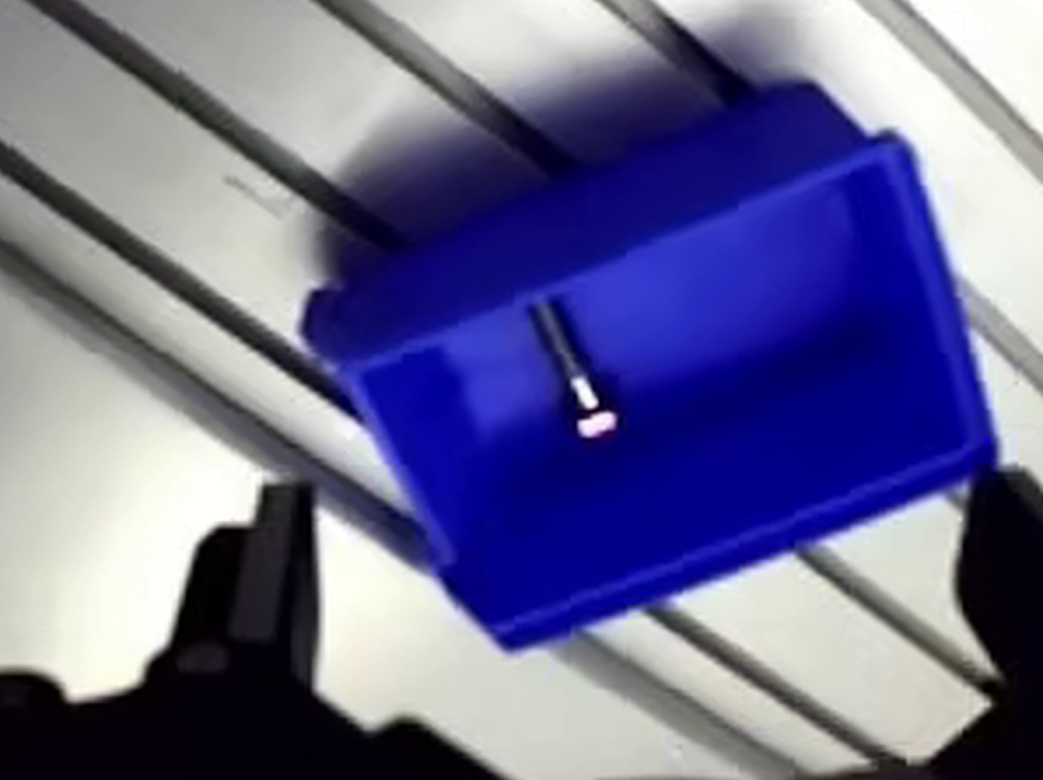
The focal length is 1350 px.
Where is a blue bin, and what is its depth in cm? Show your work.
Position in the image: (747, 428)
Opposite edges: (578, 176), (744, 561)
Size in the image = √((744 − 578)² + (561 − 176)²) = 419 px
Actual size ≈ 11.6 cm
Depth = focal length × actual size / size in the image = 1350 × 11.6 / 419 = 37.4 cm
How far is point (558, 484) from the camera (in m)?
0.416
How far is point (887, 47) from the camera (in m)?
0.367
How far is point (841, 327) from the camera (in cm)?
40.5
